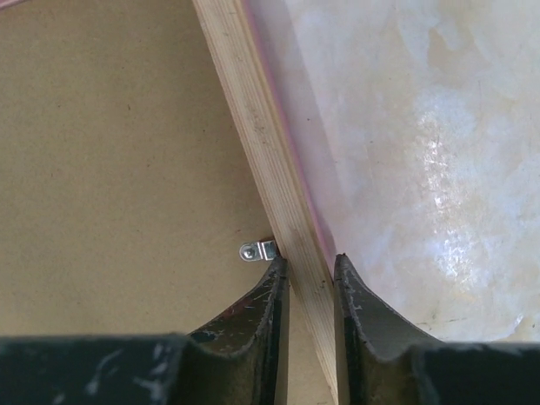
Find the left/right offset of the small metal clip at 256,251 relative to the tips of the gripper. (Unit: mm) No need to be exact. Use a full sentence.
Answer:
Taken left-right from the claw, the small metal clip at 256,251 is located 24 mm left.
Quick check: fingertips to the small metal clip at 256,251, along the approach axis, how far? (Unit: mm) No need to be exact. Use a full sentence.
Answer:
The forward offset of the small metal clip at 256,251 from the gripper's fingertips along the approach axis is 7 mm.
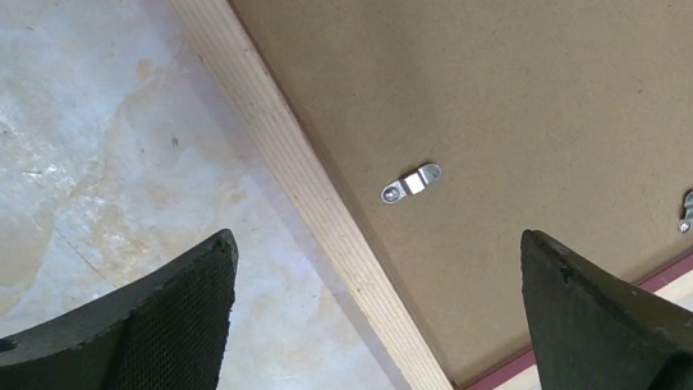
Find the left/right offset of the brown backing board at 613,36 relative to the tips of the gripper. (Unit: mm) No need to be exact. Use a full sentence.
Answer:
Taken left-right from the claw, the brown backing board at 613,36 is located 91 mm right.
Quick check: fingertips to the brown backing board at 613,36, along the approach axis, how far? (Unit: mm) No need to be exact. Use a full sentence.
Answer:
The forward offset of the brown backing board at 613,36 from the gripper's fingertips along the approach axis is 98 mm.
